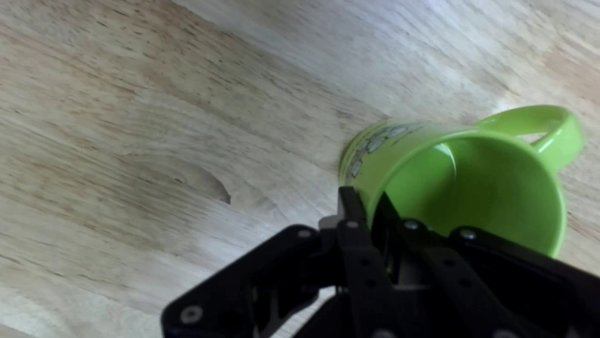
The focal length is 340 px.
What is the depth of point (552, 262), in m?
0.105
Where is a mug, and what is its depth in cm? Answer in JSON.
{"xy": [461, 175], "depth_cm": 21.6}
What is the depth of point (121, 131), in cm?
22.4
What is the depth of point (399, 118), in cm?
23.1
